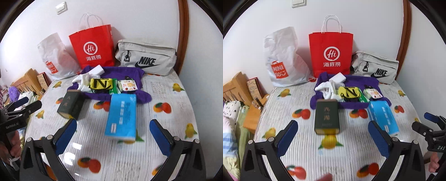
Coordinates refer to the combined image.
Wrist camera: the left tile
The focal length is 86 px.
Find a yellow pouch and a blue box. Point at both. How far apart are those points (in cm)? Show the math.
Yellow pouch: pixel (101, 83), depth: about 39.5 cm
Blue box: pixel (121, 115), depth: about 24.9 cm
Gap across the image: about 13.9 cm
Depth gap = 39.5 - 24.9 = 14.6 cm
Distance = sqrt(gap across the image^2 + depth gap^2) = sqrt(13.9^2 + 14.6^2) = 20.2 cm
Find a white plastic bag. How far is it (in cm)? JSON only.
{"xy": [56, 56], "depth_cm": 37.9}
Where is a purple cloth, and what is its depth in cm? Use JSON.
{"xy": [133, 74], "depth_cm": 44.0}
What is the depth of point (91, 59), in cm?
48.3
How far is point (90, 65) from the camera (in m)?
0.517
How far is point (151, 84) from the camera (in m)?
0.393
